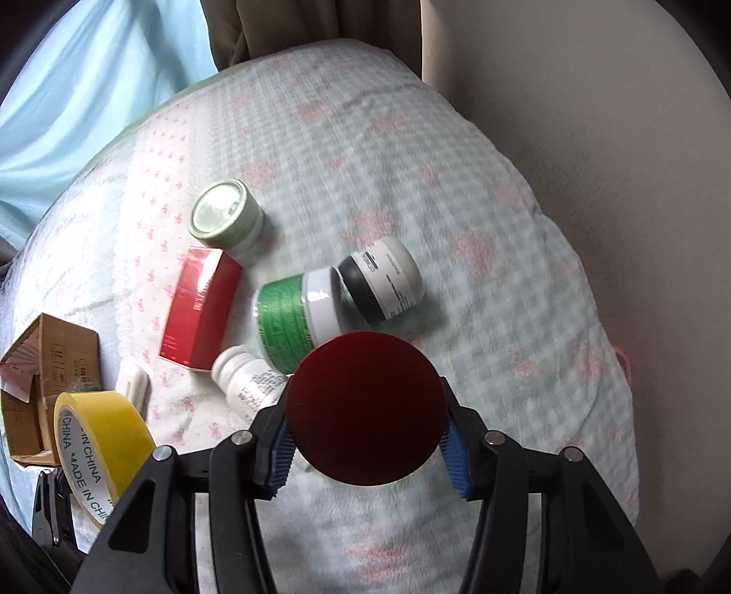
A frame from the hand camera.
1. Compute the depth of the red-lidded jar at pixel <366, 407> in camera coordinates.
A: 0.086 m
B: 0.174 m
C: 0.043 m
D: 0.021 m
A
2. What's the range from the camera to the spot at <378, 459>?
A: 0.130 m
B: 0.295 m
C: 0.086 m
D: 0.196 m
C
3. depth of the spot at <204, 145>
A: 0.291 m
B: 0.619 m
A
4. If you stretched a string from the red-lidded jar at pixel <366, 407> straight to the spot at <378, 459>, how long would it be?
0.020 m
